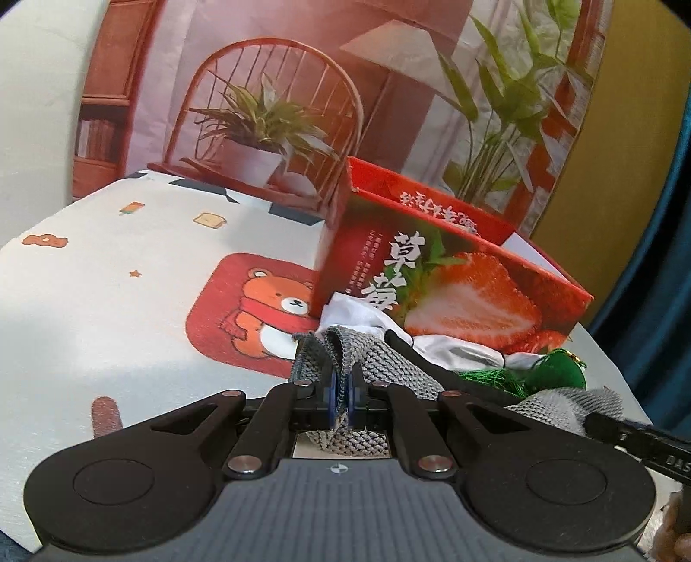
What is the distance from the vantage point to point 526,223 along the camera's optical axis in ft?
2.396

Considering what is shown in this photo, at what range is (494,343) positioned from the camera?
321mm

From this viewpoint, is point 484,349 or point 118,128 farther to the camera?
point 118,128

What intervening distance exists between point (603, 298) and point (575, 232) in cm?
19.5

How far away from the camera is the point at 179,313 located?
246 millimetres

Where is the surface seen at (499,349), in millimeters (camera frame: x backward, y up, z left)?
(-325, -64, -178)

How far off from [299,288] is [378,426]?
25.8 centimetres

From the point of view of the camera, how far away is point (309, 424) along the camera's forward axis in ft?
0.306

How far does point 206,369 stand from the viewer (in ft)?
0.694

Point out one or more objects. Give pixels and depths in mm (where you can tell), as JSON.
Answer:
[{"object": "grey knitted cloth", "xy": [388, 368]}, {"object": "open red strawberry-printed cardboard box", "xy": [454, 281], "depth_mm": 284}, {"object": "white cartoon-printed tabletop", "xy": [108, 302], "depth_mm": 220}, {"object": "green tasselled pouch", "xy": [557, 371], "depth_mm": 276}]

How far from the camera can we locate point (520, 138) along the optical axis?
61.9 centimetres

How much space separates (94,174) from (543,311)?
972mm

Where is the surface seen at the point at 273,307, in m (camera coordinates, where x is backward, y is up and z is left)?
(-0.301, -0.015, 0.063)

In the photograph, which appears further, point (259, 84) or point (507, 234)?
point (259, 84)

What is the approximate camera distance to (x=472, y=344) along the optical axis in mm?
311

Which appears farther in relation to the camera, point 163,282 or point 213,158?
point 213,158

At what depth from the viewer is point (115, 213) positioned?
0.338m

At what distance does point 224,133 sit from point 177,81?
18.0cm
